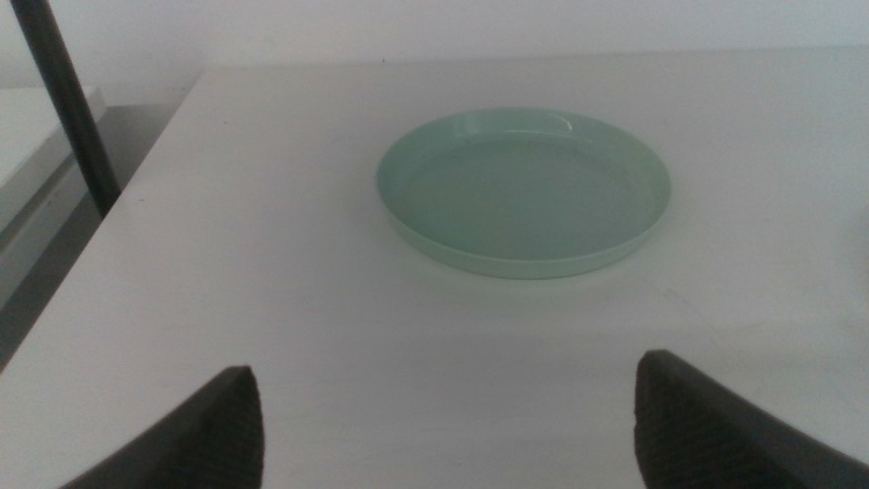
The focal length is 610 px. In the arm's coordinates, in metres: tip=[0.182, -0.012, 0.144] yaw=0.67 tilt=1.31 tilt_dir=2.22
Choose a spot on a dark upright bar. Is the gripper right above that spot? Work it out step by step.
Dark upright bar: at (68, 109)
Where the gripper would land: below the picture
Offset right in the picture ≈ -0.225 m
Offset up in the picture ≈ 0.283 m
Picture right, in the arm's axes = (cos(yaw), sin(yaw)) = (cos(0.67), sin(0.67)) = (0.784, 0.621)
Picture up, in the arm's axes = (-sin(yaw), cos(yaw)) = (-0.621, 0.784)
Move = offset right × picture right + offset up × picture up = -0.225 × (0.784, 0.621) + 0.283 × (-0.621, 0.784) = (-0.352, 0.082) m
New position = tip + move = (0.182, -0.012) + (-0.352, 0.082) = (-0.170, 0.070) m
Distance to move = √((-0.352)² + 0.082²) = 0.361 m
Lined up (within 0.02 m)? 0.361 ≥ 0.02, so no
